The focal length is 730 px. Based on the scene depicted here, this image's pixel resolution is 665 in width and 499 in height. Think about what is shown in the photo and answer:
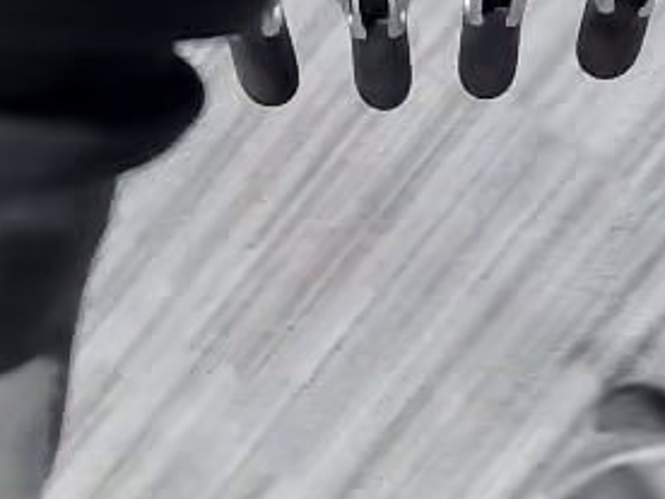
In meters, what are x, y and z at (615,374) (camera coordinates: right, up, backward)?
(0.222, -0.098, -0.567)

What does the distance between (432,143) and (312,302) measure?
0.17m

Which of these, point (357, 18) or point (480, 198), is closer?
point (357, 18)

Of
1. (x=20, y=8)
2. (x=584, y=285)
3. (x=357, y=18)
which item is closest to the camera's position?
(x=20, y=8)

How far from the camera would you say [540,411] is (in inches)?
22.95

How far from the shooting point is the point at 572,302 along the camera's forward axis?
58.1 cm

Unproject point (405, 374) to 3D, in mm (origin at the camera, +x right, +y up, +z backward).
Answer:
(63, -105, -618)

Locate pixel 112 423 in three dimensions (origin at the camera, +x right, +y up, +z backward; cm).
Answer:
(-20.3, -15.9, -69.4)

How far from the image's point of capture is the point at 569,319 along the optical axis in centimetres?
58.1

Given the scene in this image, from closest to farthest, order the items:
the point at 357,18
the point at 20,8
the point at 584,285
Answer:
the point at 20,8
the point at 357,18
the point at 584,285

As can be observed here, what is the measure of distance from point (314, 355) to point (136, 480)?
0.20 meters

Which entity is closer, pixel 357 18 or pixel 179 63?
pixel 179 63

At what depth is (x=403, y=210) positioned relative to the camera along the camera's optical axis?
2.062ft

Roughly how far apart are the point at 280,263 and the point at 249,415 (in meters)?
0.14

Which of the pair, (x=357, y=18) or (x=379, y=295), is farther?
(x=379, y=295)

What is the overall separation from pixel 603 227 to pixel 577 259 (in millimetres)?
33

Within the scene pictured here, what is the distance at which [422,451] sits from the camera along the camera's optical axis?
23.99 inches

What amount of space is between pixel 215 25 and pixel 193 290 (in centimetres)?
63.0

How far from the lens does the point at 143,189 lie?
70.8cm

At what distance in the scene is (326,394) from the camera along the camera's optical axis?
0.64 meters

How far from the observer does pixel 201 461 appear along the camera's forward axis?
2.185 ft

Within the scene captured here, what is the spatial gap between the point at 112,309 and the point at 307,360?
0.20 metres

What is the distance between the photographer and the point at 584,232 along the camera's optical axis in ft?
1.91
